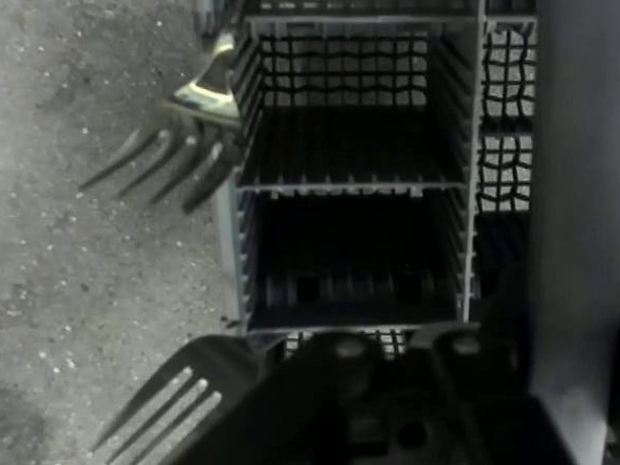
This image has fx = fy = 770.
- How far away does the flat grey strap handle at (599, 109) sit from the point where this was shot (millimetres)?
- 132 millimetres.
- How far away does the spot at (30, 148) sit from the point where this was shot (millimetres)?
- 367 millimetres.
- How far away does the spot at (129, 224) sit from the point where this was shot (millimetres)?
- 388 millimetres.
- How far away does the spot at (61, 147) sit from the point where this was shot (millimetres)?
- 369 millimetres.
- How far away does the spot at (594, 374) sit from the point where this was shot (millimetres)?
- 146 millimetres.
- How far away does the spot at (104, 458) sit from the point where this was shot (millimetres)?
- 442 millimetres.
